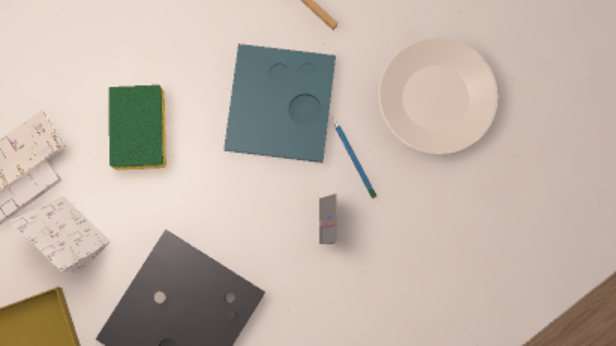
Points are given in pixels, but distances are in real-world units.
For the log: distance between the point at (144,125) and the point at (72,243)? 17.9 cm
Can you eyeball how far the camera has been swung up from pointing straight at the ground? 8°
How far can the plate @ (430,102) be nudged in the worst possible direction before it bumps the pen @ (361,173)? 5.6 cm
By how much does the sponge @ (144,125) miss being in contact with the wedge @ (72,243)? 7.3 cm
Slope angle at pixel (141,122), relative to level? 0°
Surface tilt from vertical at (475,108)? 61°
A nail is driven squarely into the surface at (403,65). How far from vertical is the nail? 31°
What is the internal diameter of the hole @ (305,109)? 4.5 cm
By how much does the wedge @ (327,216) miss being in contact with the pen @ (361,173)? 4.5 cm
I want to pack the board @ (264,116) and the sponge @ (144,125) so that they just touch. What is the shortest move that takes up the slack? 7.9 cm
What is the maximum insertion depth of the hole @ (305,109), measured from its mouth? 0.9 cm
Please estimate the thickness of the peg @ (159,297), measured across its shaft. 1.5 cm
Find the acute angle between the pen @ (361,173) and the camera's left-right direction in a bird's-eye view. 63°
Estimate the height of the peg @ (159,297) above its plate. 0.8 cm
